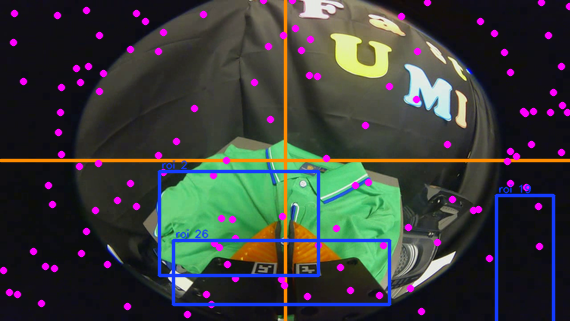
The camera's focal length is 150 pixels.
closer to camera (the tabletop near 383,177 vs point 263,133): the tabletop near 383,177
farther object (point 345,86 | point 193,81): point 345,86
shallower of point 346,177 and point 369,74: point 346,177
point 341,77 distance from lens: 22.2 inches
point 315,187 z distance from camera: 8.4 inches
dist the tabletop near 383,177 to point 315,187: 7.4 inches
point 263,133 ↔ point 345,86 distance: 22.4 inches
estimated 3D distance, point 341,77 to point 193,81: 27.4 inches
